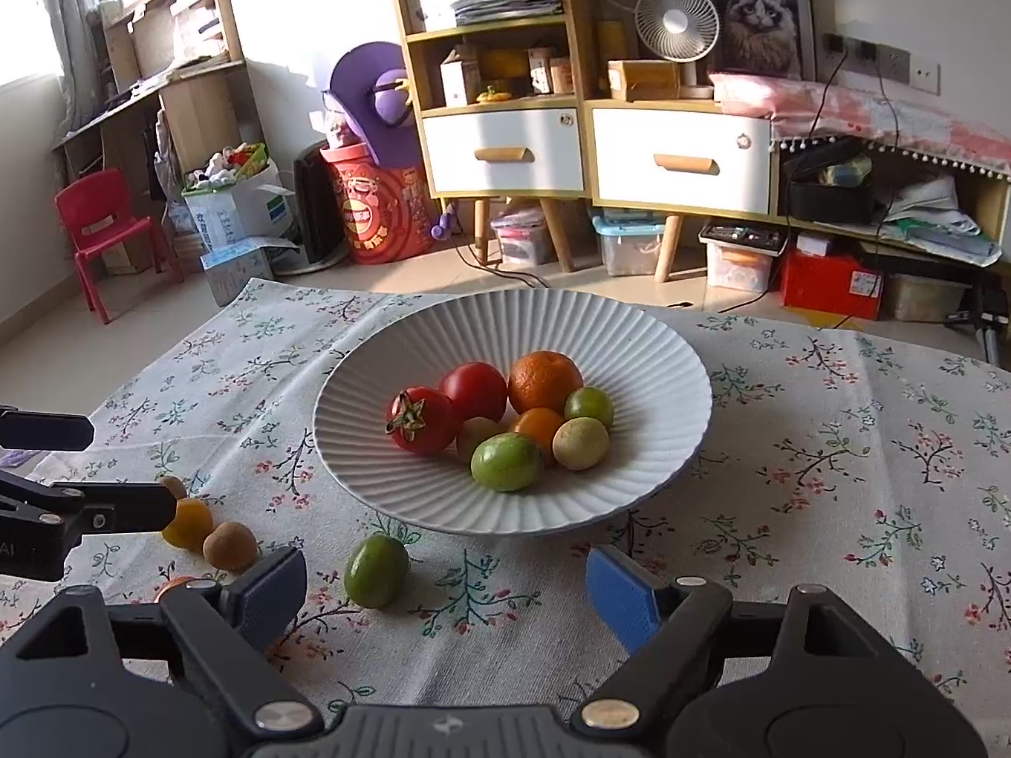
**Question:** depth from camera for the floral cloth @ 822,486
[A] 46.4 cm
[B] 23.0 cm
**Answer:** [B] 23.0 cm

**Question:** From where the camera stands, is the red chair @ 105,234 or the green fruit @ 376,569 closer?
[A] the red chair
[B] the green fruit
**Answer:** [B] the green fruit

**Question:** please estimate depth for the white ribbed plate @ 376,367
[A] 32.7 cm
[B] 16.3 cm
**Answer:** [A] 32.7 cm

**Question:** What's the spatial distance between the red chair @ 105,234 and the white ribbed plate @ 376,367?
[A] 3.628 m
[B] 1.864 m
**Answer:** [B] 1.864 m

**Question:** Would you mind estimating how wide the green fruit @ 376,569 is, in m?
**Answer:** 0.026 m.

